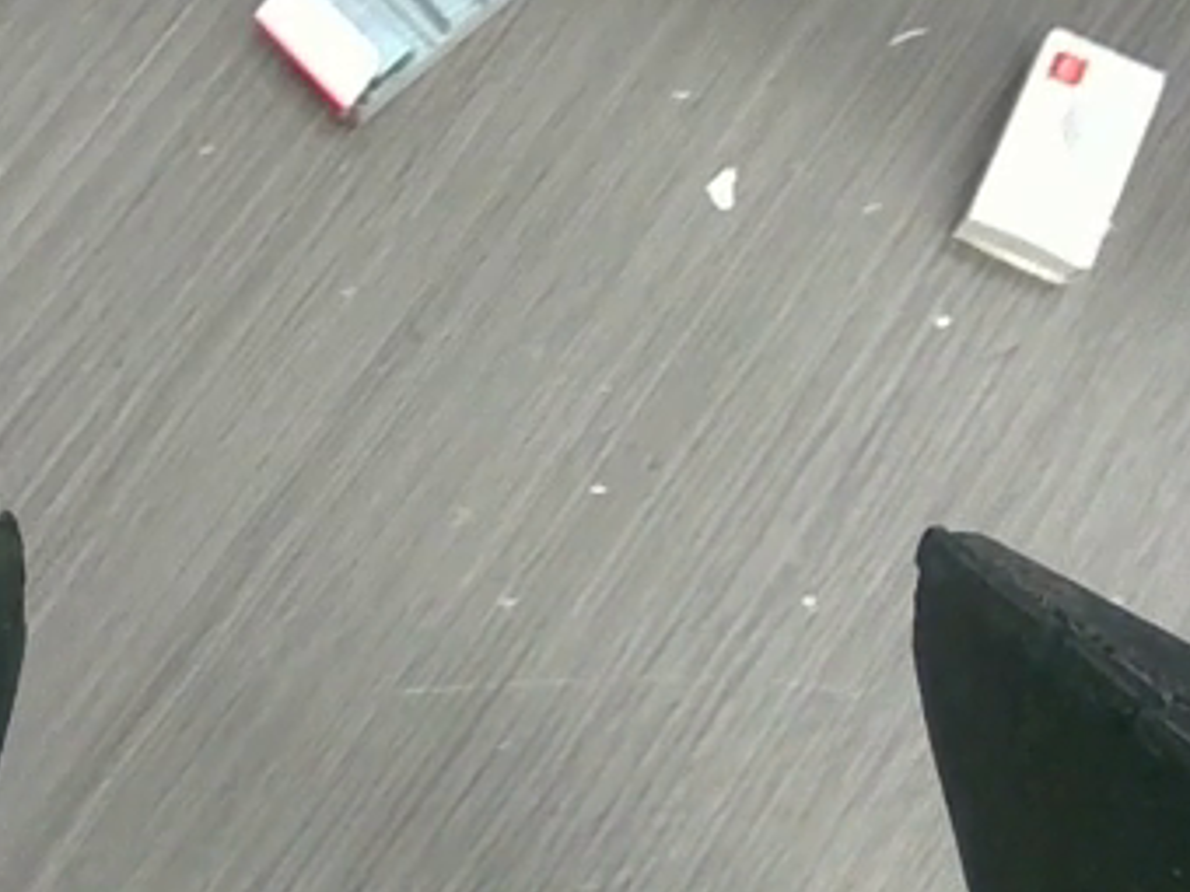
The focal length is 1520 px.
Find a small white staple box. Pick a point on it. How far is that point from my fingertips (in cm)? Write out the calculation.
Where the fingertips would meet: at (463, 545), depth ≈ 14.9 cm
Small white staple box: at (1072, 141), depth ≈ 36.5 cm
Ahead = object depth − fingertip depth = 36.5 − 14.9 = 21.6 cm
Right of the fingertips ≈ 14.4 cm
Down from the fingertips ≈ -7.2 cm
Distance = √(ahead² + right² + down²) = √(21.6² + 14.4² + (-7.2)²) = 26.9 cm
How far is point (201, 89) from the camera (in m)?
0.389
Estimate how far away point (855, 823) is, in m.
0.345
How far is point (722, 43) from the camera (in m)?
0.390
